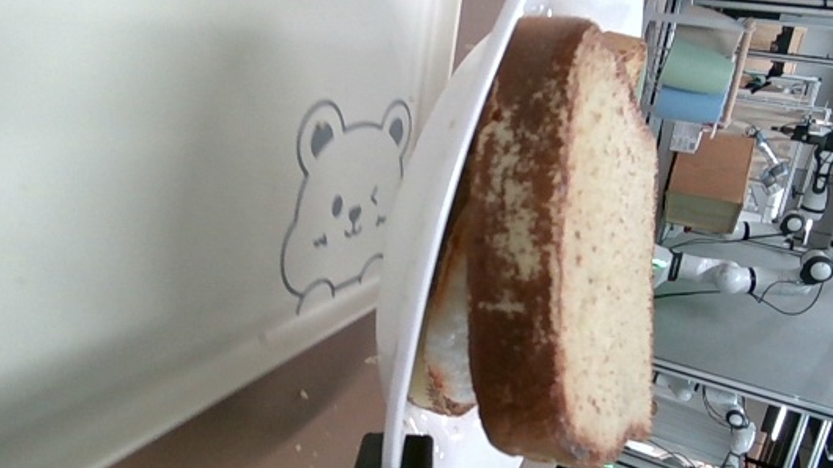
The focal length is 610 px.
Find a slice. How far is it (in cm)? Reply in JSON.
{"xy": [563, 160], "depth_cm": 12.5}
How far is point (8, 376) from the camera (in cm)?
16.7
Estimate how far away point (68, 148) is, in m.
0.17
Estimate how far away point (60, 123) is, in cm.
16.4
